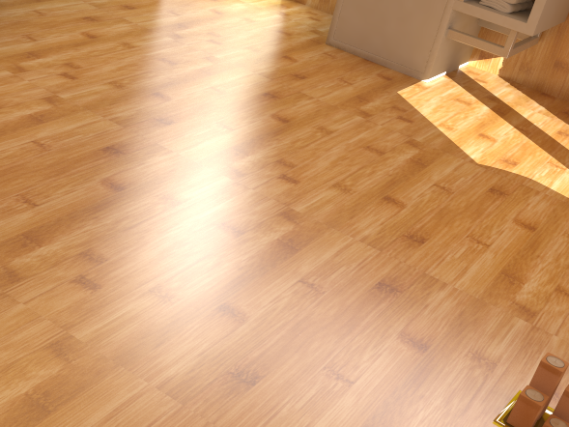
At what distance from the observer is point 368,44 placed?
363cm

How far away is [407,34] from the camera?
11.6ft

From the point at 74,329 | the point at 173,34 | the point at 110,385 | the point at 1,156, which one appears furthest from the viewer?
the point at 173,34

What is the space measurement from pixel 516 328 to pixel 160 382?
2.88 ft

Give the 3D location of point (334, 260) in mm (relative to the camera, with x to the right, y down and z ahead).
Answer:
(118, 112, 2047)

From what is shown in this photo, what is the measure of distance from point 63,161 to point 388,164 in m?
1.02

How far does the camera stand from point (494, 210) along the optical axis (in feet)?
8.35

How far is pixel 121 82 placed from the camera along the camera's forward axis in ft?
9.04

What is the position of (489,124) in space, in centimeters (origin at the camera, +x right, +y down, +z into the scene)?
(76, -33, 326)

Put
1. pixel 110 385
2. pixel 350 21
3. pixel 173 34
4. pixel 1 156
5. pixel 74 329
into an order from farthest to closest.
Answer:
1. pixel 350 21
2. pixel 173 34
3. pixel 1 156
4. pixel 74 329
5. pixel 110 385

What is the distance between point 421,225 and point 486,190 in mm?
423

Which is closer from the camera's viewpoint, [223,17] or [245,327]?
[245,327]

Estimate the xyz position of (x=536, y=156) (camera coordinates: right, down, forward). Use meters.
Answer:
(0.87, -0.20, 3.06)

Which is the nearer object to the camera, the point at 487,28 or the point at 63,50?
the point at 63,50

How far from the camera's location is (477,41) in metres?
3.43

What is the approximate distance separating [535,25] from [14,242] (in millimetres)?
2255

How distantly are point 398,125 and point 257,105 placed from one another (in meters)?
0.51

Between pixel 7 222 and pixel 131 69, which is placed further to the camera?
pixel 131 69

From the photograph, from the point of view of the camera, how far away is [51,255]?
1.77m

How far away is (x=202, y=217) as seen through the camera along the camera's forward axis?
6.81 ft

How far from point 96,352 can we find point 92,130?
0.99m

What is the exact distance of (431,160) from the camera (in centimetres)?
278

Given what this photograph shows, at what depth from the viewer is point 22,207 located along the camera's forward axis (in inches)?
75.4
